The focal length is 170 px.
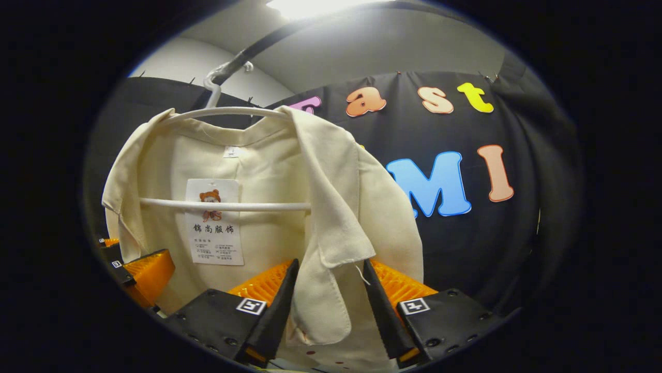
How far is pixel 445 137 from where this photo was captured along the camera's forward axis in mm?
592

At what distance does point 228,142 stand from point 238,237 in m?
0.109

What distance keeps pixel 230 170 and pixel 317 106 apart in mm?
940

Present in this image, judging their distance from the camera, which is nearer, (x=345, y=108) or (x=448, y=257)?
(x=448, y=257)

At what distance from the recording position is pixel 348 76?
5.941 ft

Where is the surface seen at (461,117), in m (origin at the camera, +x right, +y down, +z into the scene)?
(0.638, -0.409, 0.553)

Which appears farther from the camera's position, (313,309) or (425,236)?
(425,236)

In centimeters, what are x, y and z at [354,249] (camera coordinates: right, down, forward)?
(1.0, 3.1, 7.1)

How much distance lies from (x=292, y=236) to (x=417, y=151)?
693 mm

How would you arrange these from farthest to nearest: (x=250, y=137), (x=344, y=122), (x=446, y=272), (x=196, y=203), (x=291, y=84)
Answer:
(x=291, y=84) → (x=344, y=122) → (x=446, y=272) → (x=250, y=137) → (x=196, y=203)

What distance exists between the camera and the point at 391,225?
0.124 m

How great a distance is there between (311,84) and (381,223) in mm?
2674

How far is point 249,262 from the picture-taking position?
0.395ft

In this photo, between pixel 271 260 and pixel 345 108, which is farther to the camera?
pixel 345 108

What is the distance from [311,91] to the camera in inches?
36.88

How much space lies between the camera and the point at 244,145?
0.151 meters

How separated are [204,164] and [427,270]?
79.4 centimetres

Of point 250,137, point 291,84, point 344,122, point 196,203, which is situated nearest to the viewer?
point 196,203

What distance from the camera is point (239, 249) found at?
11.9 centimetres

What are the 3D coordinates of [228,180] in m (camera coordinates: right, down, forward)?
(-0.095, -0.011, 0.131)

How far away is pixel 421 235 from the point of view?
59.0 centimetres

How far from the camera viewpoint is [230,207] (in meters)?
0.118

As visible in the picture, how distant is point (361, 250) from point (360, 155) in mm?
93
